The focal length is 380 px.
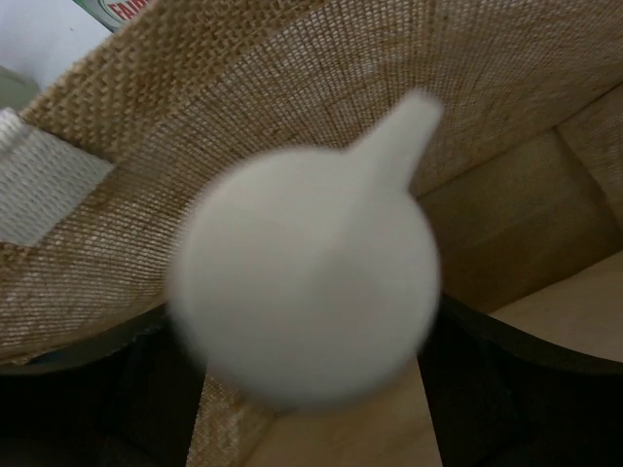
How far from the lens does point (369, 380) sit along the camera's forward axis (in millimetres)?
104

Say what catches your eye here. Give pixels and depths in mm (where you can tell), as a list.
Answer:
- flat white webbing handle (39, 185)
- pump bottle (307, 292): 105 mm

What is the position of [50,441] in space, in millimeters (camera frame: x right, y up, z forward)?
(-42, -33, 60)

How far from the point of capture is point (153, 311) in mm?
109

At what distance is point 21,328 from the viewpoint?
0.408ft

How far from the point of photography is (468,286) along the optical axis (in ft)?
0.99

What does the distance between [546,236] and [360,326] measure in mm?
248

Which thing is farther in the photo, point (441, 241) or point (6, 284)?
point (441, 241)

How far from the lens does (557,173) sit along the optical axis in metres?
0.28

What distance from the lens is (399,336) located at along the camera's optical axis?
0.11m

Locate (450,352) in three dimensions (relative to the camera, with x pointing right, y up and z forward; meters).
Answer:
(0.037, -0.031, 0.103)

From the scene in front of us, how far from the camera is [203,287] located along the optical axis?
0.341ft

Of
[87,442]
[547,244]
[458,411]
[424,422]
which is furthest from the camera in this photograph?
[547,244]

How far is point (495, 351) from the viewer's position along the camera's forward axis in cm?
7.9

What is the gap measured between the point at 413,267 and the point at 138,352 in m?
0.08

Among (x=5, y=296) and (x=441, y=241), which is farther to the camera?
(x=441, y=241)
